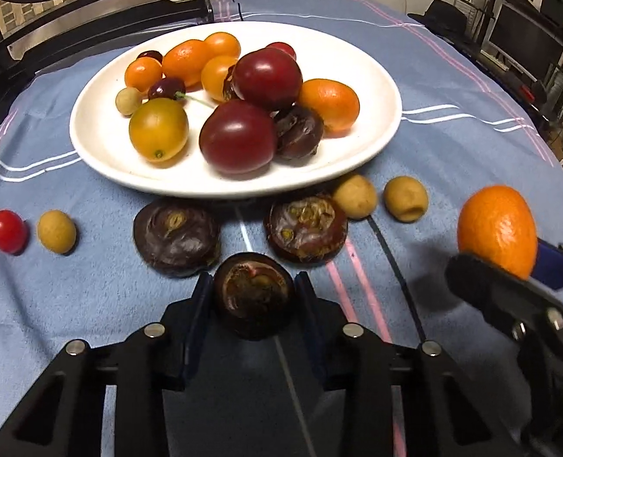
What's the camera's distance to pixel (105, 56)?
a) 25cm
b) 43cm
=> a)
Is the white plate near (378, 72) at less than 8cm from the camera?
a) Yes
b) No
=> b)
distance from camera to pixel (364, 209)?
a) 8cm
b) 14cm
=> b)
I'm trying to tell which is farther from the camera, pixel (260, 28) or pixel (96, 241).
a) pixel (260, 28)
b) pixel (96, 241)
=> a)
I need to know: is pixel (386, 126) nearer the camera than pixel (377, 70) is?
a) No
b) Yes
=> b)
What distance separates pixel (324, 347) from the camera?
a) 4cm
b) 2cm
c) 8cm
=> c)
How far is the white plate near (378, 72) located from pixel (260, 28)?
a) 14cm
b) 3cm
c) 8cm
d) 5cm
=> a)
